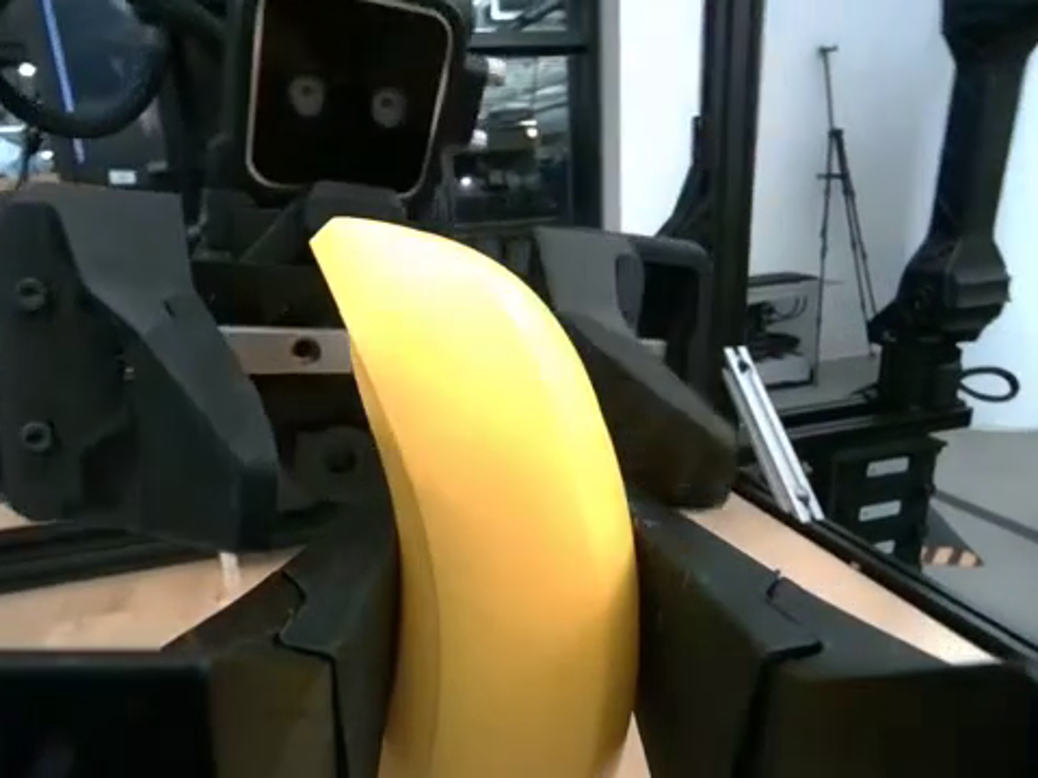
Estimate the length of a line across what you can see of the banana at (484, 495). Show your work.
Real size ≈ 2.8 cm
Endpoints: (394, 507), (621, 478)
Apparent size = √((621 − 394)² + (507 − 478)²) = 229 px
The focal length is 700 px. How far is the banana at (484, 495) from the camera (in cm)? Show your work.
Distance = focal length × real size ÷ apparent size = 700 × 2.8 ÷ 229 = 8.6 cm
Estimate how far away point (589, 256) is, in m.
0.158
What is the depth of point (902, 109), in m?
3.038
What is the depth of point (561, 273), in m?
0.150
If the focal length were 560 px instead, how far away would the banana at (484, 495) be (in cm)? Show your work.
Distance = focal length × real size ÷ apparent size = 560 × 2.8 ÷ 229 = 6.8 cm
